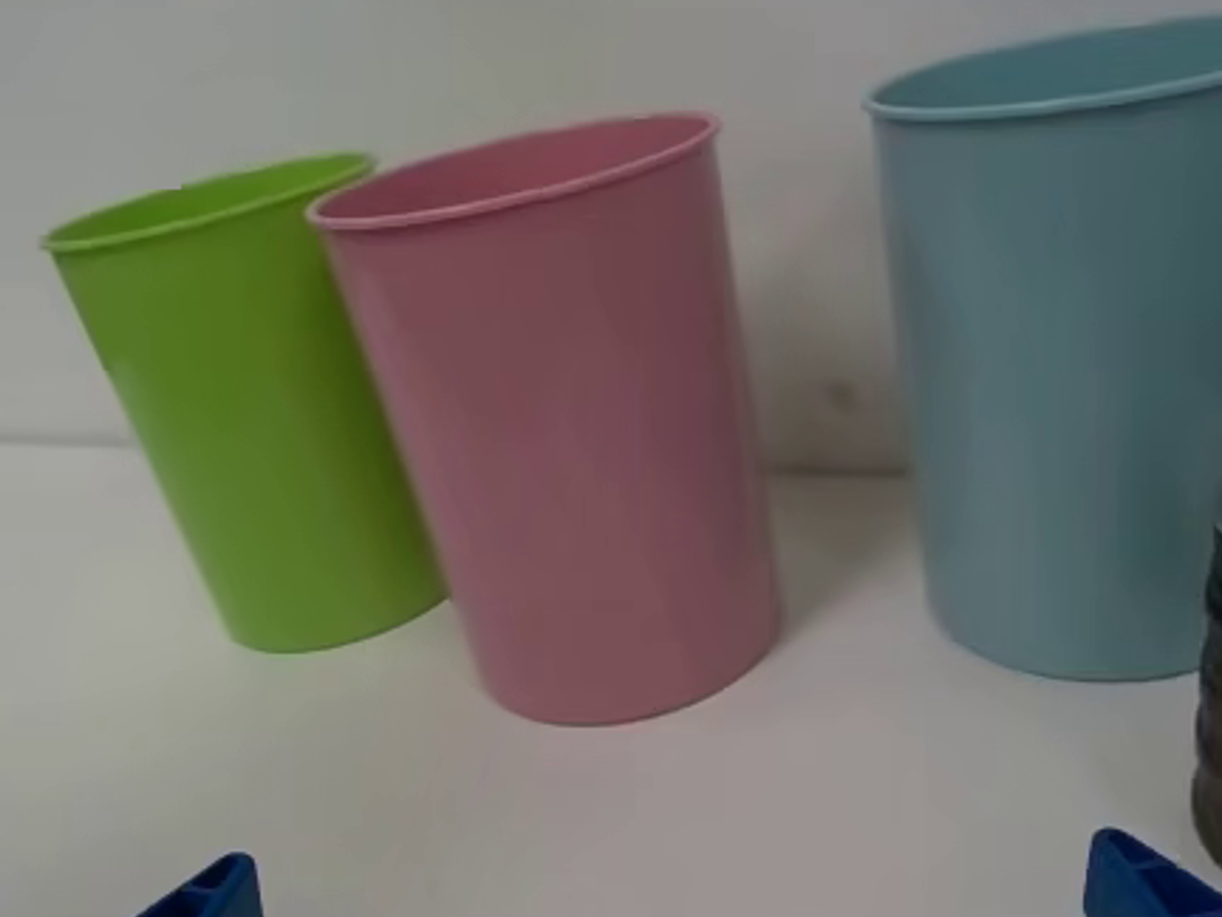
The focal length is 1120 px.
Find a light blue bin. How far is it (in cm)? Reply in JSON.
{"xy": [1087, 298], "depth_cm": 36.6}
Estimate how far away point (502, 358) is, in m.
0.39
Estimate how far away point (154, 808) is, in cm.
47.7
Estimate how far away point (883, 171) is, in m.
0.40
